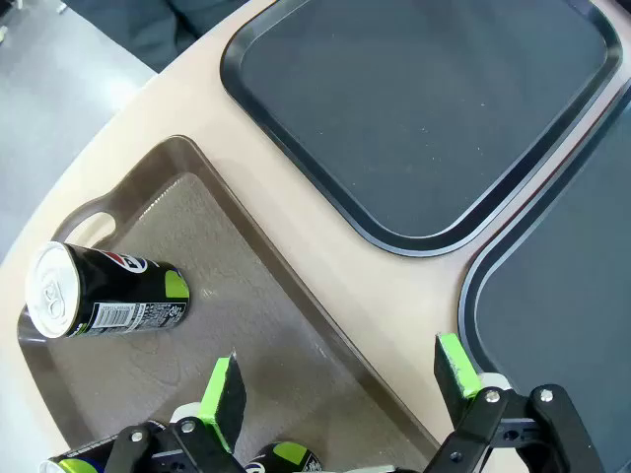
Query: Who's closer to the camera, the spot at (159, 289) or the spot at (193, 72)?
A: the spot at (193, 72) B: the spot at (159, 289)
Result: B
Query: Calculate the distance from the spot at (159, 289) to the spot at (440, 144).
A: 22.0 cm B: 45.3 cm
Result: A
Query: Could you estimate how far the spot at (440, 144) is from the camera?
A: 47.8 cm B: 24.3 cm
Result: B
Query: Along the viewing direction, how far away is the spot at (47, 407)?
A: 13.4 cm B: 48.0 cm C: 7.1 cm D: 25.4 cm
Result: D
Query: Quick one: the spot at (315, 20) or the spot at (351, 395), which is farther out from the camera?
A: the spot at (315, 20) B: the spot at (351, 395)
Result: A
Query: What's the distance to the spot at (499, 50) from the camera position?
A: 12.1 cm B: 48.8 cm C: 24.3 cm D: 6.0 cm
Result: C
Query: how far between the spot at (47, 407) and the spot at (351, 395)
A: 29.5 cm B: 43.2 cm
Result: A
